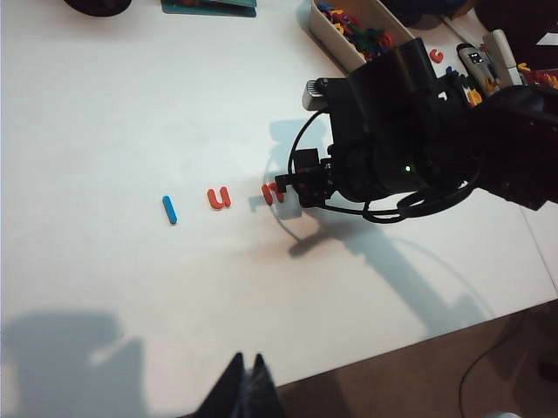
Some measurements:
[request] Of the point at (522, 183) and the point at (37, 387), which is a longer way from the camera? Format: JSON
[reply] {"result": "point at (37, 387)"}
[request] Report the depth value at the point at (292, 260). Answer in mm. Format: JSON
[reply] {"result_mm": 453}
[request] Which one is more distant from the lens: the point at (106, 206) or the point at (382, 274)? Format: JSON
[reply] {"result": "point at (382, 274)"}
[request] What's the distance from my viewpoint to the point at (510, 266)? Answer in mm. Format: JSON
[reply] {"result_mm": 556}
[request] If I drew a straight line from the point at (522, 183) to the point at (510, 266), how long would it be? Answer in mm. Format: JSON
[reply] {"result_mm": 371}
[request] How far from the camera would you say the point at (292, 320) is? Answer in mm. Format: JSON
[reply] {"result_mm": 429}
